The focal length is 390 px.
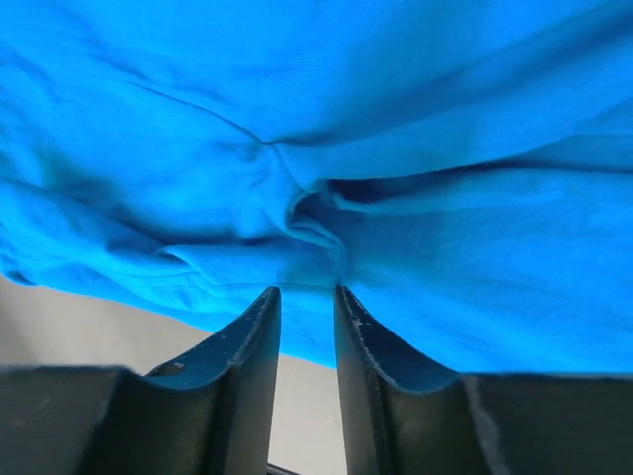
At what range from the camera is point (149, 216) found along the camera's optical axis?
0.179 m

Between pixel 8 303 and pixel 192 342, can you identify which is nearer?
pixel 192 342

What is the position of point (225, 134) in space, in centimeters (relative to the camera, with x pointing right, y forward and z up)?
(-3.5, 14.6, 4.0)

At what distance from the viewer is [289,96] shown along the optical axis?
12.8cm

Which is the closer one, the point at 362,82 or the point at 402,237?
the point at 362,82

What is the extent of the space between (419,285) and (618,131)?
0.077 metres

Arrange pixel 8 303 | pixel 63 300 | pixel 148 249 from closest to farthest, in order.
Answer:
pixel 148 249
pixel 63 300
pixel 8 303

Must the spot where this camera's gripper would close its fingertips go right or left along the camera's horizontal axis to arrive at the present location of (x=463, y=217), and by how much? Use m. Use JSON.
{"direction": "right", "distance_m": 0.054}

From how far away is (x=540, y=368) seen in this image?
14.6cm

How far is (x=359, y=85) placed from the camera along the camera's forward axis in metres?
0.119

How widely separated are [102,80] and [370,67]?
11.2cm

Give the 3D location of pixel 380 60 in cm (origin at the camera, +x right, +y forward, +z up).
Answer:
(1.9, 11.4, 5.3)

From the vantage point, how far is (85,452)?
0.029m

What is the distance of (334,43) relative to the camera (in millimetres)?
115

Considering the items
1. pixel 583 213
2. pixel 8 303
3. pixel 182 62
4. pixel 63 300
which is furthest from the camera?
pixel 8 303

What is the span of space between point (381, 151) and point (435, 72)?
2.7cm

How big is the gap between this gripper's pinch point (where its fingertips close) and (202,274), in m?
0.048

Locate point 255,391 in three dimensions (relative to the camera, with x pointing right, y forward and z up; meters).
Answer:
(-0.013, 0.082, -0.032)

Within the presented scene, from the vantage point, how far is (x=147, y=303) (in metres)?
0.212

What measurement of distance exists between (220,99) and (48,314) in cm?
25.8

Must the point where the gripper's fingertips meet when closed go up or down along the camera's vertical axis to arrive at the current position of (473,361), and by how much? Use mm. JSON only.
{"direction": "down", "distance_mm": 29}

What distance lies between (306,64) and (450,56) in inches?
1.69

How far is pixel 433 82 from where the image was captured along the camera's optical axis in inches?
4.43

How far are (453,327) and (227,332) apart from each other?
0.312 feet

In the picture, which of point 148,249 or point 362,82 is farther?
point 148,249

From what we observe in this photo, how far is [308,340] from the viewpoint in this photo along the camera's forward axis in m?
0.185

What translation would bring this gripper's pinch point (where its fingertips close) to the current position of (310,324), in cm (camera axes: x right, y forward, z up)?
(0.1, 3.1, -1.8)
